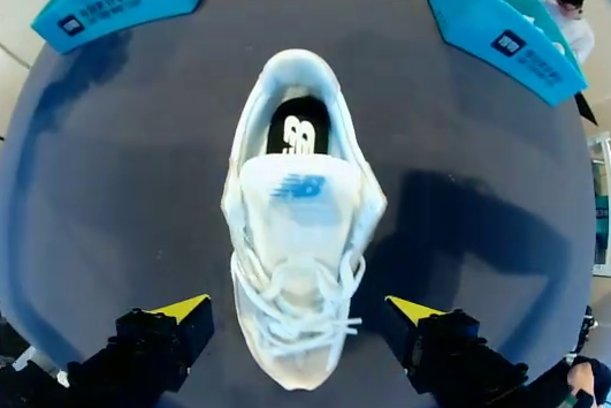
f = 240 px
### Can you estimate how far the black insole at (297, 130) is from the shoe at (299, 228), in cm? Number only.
10.2

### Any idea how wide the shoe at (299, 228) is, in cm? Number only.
9.3

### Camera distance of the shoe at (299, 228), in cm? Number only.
14.2

